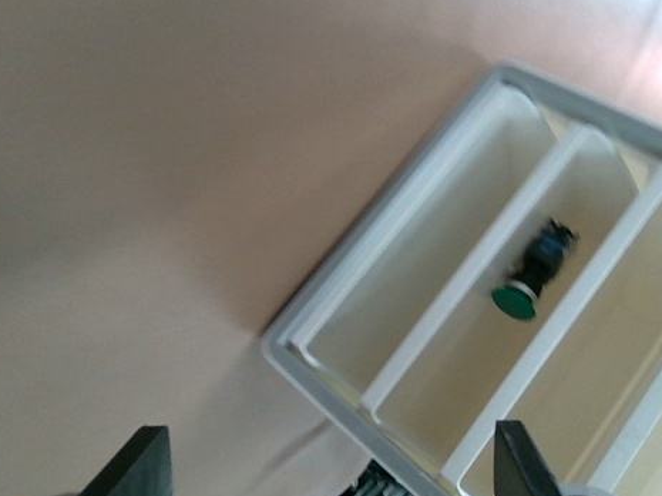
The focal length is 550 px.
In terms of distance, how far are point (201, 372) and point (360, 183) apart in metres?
0.163

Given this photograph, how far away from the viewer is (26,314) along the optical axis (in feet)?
0.798

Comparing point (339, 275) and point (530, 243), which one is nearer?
point (339, 275)

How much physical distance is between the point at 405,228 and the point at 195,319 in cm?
16.2

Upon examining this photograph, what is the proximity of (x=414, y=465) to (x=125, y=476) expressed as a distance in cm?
22.8

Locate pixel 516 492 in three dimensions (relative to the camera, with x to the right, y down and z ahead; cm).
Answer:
(4.3, 5.6, 12.6)

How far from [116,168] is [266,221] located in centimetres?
10.7

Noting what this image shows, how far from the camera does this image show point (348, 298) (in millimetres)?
400

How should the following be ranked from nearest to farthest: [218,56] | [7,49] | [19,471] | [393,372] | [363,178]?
[7,49], [218,56], [19,471], [393,372], [363,178]

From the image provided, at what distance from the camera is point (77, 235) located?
239mm

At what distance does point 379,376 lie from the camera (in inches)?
13.85

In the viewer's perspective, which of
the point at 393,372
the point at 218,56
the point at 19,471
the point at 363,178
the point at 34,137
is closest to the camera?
the point at 34,137

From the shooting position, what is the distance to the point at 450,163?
0.400 metres

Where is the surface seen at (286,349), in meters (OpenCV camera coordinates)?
(-0.029, 0.069, 0.380)

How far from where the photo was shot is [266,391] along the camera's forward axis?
45.1 centimetres

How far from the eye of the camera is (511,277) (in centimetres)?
43.6

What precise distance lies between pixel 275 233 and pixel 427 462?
166 mm

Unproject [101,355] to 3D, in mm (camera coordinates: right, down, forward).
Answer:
(-116, 54, 290)

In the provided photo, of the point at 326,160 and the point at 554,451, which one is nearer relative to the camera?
the point at 326,160

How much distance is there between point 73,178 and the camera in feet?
0.728

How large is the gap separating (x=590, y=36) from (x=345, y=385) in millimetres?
425

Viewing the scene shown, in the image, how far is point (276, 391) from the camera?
1.523ft

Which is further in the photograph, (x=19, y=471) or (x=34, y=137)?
(x=19, y=471)
